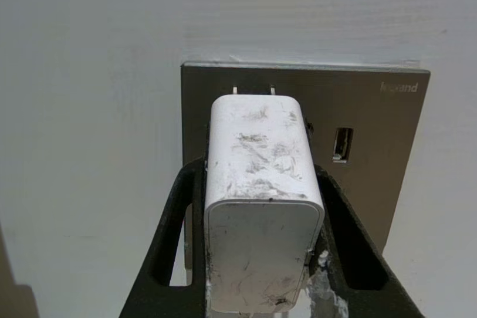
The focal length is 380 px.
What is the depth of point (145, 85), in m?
0.153
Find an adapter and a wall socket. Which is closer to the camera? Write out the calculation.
Adapter: at (260, 202), depth ≈ 9.0 cm
Wall socket: at (361, 114), depth ≈ 14.3 cm
Depths: 9.0 < 14.3
Closer to the camera: adapter
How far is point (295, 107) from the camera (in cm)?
11.8
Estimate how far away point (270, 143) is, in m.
0.105
